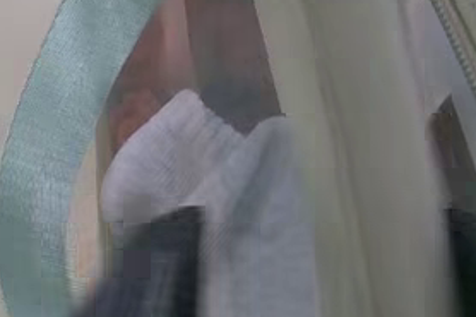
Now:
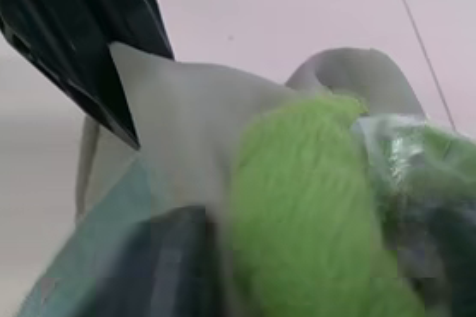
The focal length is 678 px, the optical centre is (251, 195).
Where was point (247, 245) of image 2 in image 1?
moved
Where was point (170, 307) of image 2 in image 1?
on the gripper
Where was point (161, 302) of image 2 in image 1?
on the gripper
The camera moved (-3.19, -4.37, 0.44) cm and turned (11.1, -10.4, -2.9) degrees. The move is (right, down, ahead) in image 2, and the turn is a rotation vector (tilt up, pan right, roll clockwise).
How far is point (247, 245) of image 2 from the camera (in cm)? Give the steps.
Same point in image 1: it moved, so can't triangulate
Depth ≈ 9.6 cm
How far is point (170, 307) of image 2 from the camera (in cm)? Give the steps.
Same point in image 1: it moves with the camera, so can't triangulate
Depth ≈ 7.3 cm
